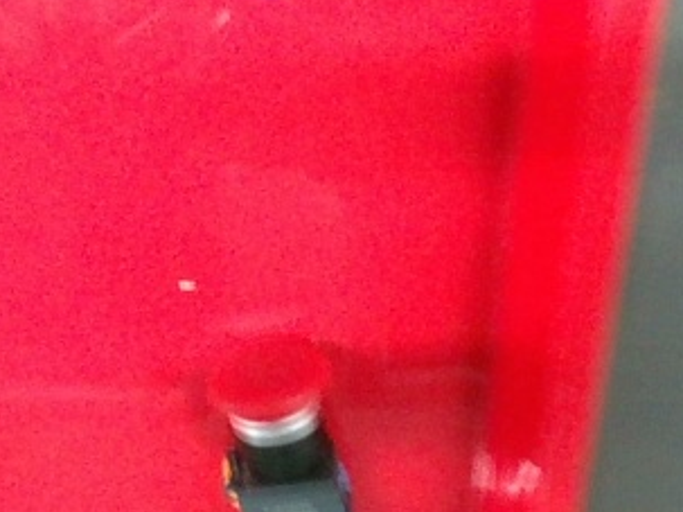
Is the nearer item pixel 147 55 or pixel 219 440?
pixel 147 55

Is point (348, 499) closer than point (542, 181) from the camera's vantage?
No

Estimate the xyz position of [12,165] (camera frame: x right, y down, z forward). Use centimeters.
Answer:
(-10.0, -2.8, 25.9)

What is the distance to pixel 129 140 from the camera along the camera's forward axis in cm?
25.9

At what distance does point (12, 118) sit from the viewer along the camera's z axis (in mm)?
254

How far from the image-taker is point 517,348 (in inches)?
11.09

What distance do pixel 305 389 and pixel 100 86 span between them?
0.113m

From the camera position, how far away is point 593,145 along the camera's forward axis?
24.7 cm

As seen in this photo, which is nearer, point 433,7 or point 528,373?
point 433,7

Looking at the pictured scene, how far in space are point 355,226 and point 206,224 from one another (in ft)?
0.150

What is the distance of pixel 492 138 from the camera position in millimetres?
265

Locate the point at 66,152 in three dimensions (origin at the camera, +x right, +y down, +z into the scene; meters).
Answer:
(-0.083, -0.031, 0.259)

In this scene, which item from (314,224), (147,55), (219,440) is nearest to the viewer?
(147,55)

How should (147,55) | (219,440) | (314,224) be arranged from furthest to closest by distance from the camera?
1. (219,440)
2. (314,224)
3. (147,55)

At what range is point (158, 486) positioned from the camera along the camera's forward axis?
303mm

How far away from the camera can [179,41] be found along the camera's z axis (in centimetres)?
25.0

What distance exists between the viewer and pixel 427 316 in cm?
28.5

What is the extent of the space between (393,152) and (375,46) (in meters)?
0.031

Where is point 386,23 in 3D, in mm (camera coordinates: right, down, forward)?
(12, -64, 252)

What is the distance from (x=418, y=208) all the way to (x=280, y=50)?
62 millimetres

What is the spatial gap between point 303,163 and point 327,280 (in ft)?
0.126

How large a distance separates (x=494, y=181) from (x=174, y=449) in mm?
139

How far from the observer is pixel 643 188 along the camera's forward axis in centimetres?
27.6
